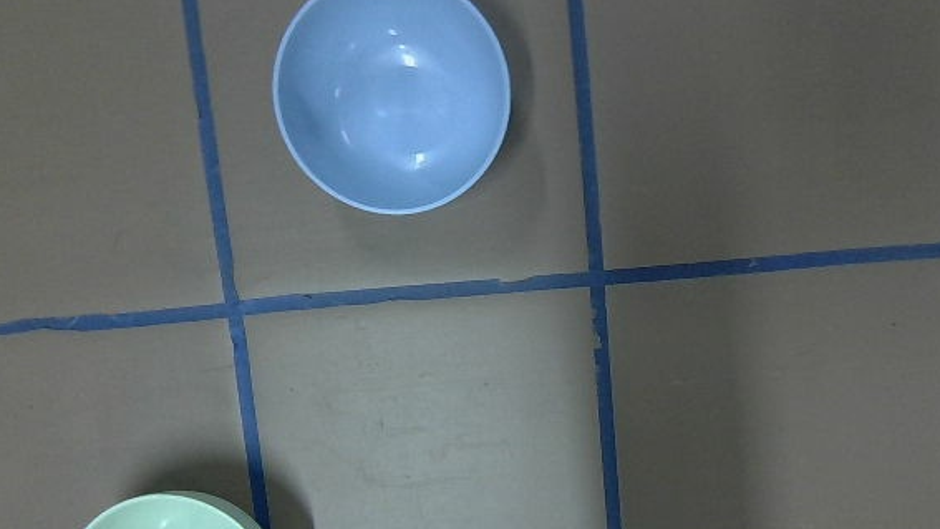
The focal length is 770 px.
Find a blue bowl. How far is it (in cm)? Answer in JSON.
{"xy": [388, 70], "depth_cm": 47.5}
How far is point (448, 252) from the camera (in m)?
0.504
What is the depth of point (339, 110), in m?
0.476
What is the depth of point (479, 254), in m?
0.504
